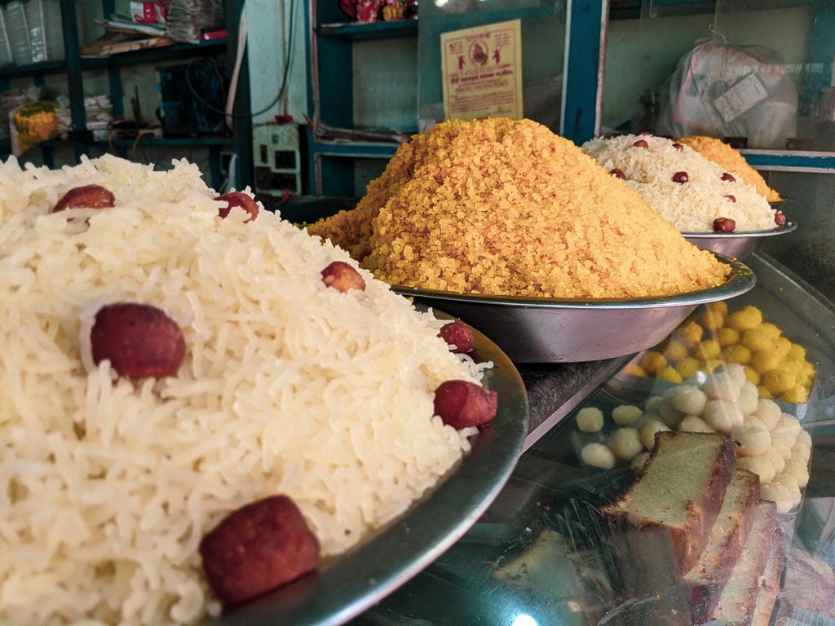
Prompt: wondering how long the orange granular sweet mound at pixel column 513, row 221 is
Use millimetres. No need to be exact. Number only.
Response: 439

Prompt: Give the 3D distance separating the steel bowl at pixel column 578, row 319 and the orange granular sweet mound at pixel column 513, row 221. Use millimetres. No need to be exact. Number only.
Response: 141

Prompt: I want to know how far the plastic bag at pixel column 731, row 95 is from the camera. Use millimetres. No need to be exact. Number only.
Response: 1762

